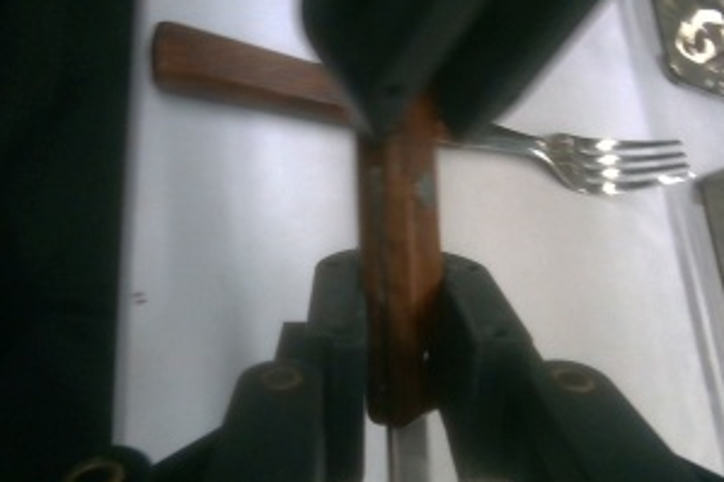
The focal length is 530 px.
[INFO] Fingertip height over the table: 3.2 centimeters
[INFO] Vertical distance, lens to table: 12.4 centimeters
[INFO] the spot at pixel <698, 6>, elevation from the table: 2.2 centimeters
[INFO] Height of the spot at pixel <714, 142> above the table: 0.0 centimeters
